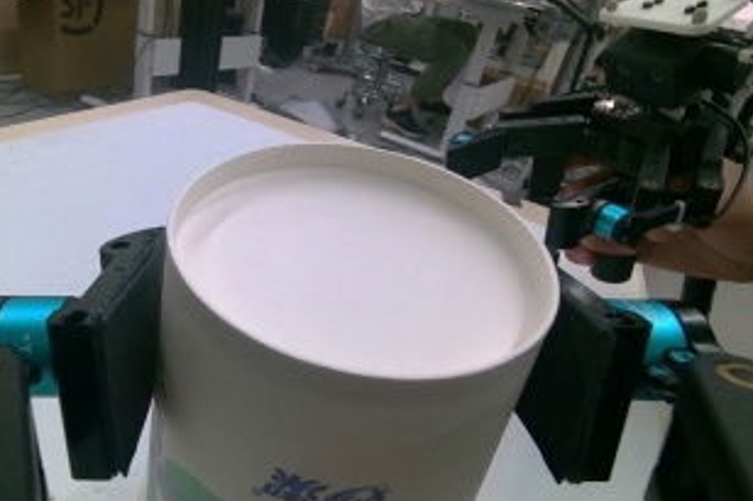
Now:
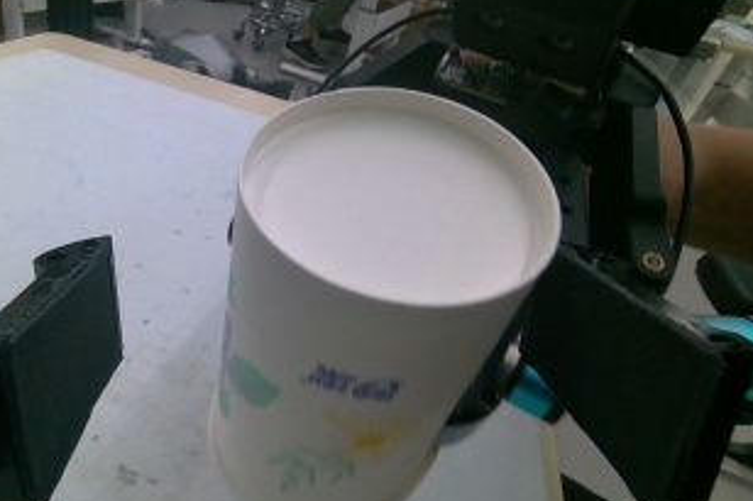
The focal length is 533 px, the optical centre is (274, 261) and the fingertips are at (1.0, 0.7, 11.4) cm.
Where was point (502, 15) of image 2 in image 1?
[628, 66]
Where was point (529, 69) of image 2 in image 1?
[649, 106]
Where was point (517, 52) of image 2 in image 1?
[637, 91]
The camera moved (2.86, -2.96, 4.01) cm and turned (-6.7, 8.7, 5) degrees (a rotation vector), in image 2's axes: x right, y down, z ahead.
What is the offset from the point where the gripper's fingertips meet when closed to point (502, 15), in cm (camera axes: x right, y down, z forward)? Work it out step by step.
Same point in image 1: (628, 66)
Lens distortion: too large to triangulate
Depth by eye: about 13.8 cm
Right of the camera = (x - centre x) * depth / focal length = (502 - 274) * 13.8 / 533 = 5.9 cm
Down from the camera = (y - centre y) * depth / focal length = (15 - 261) * 13.8 / 533 = -6.4 cm
From the fingertips = (right, down, depth) - fingertips = (5.9, -6.4, 13.8) - (1.0, 0.7, 11.4) = (4.9, -7.1, 2.4) cm
Would closing now pinch that exact spot? no
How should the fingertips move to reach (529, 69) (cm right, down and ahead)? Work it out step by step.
Same point in image 1: (649, 106)
Lens distortion: small
Corrected for the turn = (649, 106) rotated by (6.7, -8.7, -5) degrees = (535, 25)
Parallax in y = 25 - 69 = -44 px
Pixels from centre = 25 - 261 = -236 px
Depth = (focal length * move down - pixels from centre * move ahead) / parallax = (533 * (-2.96) - (-236) * 4.01) / (-44) = (-1577.68 - (-946.36)) / (-44) = -631.32 / (-44) = 14.3 cm
Right of the camera = (x - centre x) * depth / focal length = (529 - 274) * 14.3 / 533 = 6.8 cm
Down from the camera = (y - centre y) * depth / focal length = (69 - 261) * 14.3 / 533 = -5.2 cm
From the fingertips = (right, down, depth) - fingertips = (6.8, -5.2, 14.3) - (1.0, 0.7, 11.4) = (5.8, -5.9, 2.9) cm
Would closing now pinch that exact spot? no
